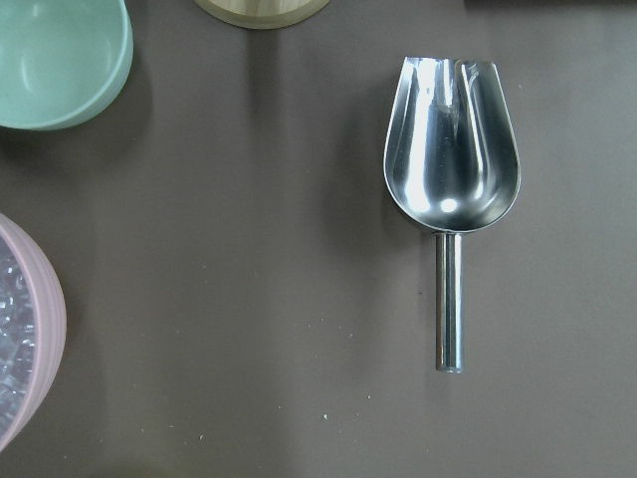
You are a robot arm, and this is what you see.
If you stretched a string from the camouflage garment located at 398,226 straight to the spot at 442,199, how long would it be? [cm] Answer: No camouflage garment in view.
